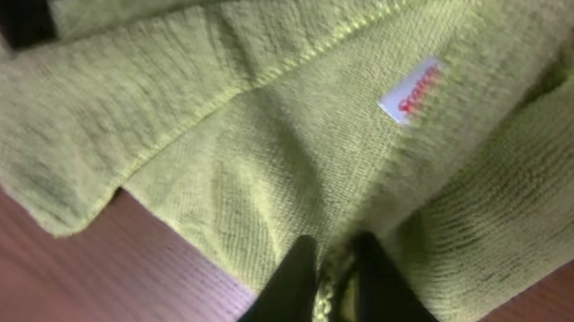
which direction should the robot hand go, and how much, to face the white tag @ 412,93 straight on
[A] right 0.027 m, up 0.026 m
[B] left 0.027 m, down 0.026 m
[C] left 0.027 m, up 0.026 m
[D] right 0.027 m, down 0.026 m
A
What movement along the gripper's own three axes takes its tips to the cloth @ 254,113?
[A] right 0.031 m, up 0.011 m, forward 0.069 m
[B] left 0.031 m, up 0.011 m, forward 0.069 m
B
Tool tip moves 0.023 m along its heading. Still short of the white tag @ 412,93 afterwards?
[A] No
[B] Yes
B
